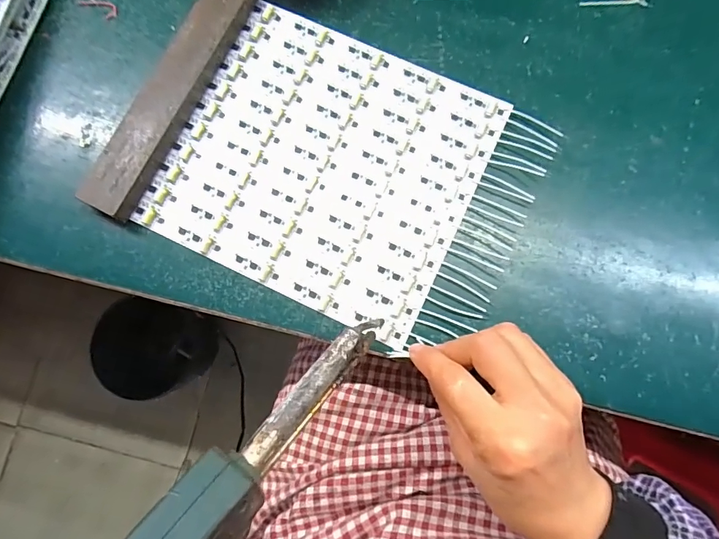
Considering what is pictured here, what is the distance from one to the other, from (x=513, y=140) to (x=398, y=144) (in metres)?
0.08

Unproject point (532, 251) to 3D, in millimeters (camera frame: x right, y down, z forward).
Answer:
(120, -13, 299)

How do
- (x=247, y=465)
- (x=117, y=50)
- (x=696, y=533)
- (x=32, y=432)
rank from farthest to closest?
(x=32, y=432), (x=117, y=50), (x=696, y=533), (x=247, y=465)

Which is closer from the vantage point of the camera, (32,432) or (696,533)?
(696,533)

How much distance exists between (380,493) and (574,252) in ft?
0.75

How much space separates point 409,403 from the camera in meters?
0.35

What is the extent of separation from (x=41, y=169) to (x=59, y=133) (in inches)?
1.18

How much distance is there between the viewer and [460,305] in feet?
0.96

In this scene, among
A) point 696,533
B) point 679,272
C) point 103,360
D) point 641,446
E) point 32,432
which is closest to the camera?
point 696,533

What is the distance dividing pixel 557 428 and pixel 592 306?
0.377ft

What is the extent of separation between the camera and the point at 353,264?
29.8 centimetres

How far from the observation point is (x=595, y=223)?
301 mm

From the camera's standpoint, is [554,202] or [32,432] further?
[32,432]

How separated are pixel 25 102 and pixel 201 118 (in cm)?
13.7

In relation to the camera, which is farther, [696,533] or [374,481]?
[374,481]

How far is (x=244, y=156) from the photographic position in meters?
0.31

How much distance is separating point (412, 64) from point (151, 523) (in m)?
0.32

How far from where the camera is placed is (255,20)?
326mm

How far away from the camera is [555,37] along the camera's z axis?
1.073 ft

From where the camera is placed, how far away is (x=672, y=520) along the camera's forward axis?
24.2 centimetres

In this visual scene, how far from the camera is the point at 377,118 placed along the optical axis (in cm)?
31.6

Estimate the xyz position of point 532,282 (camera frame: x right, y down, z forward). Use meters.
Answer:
(0.118, 0.009, 0.295)

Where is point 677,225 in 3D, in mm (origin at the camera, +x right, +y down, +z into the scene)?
(220, -31, 301)
